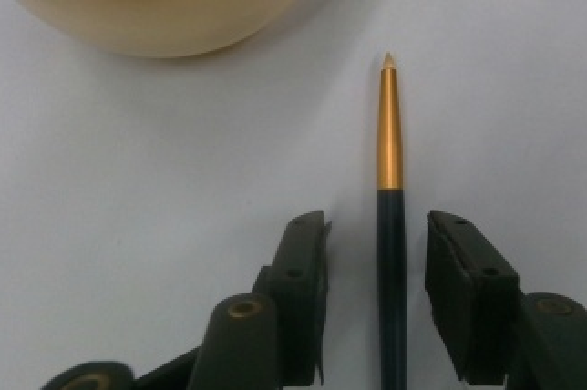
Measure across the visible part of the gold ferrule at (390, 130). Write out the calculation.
Real size ≈ 4.0 cm
Edge pixels: (390, 57), (390, 188)
Apparent size = 188 - 57 = 131 px
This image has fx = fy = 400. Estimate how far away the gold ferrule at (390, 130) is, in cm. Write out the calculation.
Depth = focal length × real size / apparent size = 400 × 4.0 / 131 = 12.2 cm
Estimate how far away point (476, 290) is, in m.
0.070
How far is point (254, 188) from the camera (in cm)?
11.7
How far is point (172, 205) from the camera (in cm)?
11.7
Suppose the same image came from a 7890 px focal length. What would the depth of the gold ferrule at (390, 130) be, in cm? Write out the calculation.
Depth = focal length × real size / apparent size = 7890 × 4.0 / 131 = 240.9 cm
